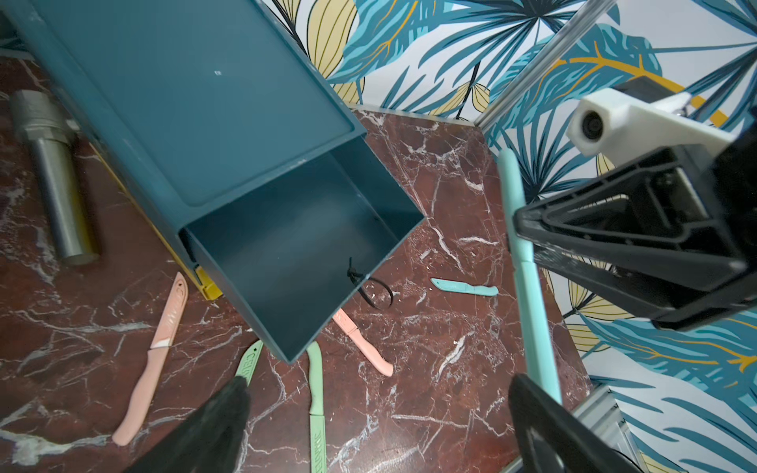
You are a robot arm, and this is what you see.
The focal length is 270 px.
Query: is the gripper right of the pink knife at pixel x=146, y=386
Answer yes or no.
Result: Yes
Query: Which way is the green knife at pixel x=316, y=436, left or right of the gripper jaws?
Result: Pretty sure it's left.
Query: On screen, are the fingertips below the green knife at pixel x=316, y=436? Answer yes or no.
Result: No.
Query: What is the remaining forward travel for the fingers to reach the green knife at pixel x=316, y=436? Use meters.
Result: Still 0.135 m.
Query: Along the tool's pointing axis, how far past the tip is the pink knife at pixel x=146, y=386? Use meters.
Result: Roughly 0.126 m ahead of the tips.
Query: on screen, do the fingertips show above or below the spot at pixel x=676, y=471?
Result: The fingertips appear above the spot at pixel x=676, y=471 in the shot.
